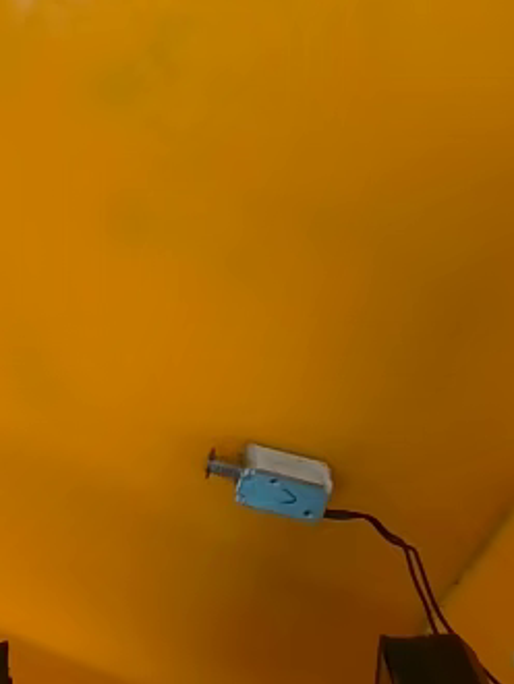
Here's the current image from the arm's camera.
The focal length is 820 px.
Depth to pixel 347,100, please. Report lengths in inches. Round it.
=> 6
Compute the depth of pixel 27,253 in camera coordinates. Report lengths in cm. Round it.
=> 17
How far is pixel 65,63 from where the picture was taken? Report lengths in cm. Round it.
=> 16
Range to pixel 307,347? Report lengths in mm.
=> 185
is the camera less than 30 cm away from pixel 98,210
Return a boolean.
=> True
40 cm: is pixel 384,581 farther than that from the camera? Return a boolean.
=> False
